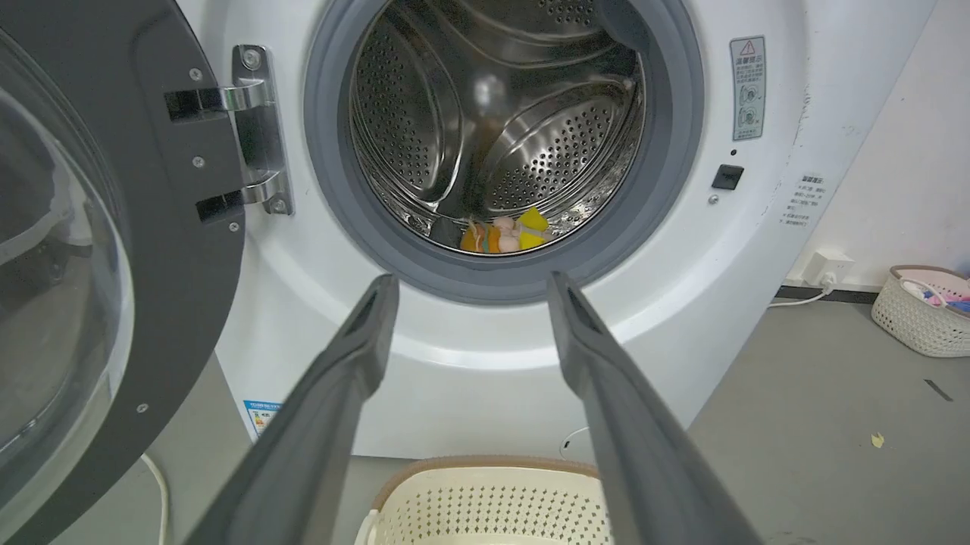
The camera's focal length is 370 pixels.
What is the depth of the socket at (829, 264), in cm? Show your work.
True size ≈ 10.7 cm
Endpoints: (817, 285), (838, 251)
Apparent size = √((838 - 817)² + (285 - 251)²) = 40 px
Depth = focal length · true size / apparent size = 370 · 10.7 / 40 = 99.0 cm
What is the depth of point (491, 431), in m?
0.502
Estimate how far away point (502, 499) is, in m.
0.457
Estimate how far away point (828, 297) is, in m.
1.042
